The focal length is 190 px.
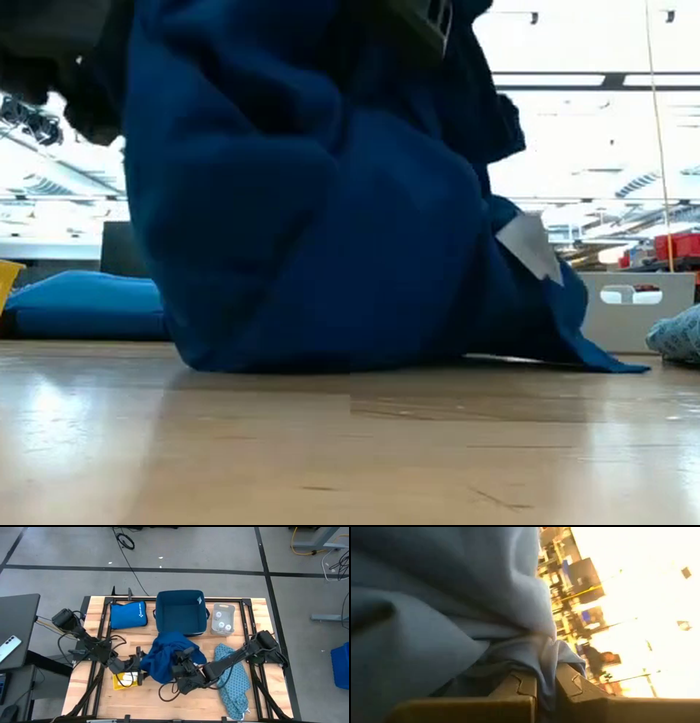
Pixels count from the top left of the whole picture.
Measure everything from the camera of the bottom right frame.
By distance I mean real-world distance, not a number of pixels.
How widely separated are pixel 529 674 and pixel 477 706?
0.136 ft

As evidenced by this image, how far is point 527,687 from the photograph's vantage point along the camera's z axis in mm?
64

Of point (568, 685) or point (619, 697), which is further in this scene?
point (568, 685)

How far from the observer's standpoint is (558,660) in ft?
0.289

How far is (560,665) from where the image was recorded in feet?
0.278

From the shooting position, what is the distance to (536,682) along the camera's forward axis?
70mm

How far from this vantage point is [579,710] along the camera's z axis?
0.055 m

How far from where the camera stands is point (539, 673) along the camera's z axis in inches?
3.08

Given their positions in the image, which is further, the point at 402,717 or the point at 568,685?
the point at 568,685

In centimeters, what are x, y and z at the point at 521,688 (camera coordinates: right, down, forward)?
(-0.2, 2.1, 6.4)

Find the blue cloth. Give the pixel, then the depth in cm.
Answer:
[544,672], 8.3 cm

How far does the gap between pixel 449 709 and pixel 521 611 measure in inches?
2.51

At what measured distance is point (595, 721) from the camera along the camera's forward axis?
4.5cm

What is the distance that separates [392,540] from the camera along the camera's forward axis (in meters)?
0.078

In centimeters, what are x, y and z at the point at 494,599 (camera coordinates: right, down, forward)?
(-1.5, -1.2, 9.1)
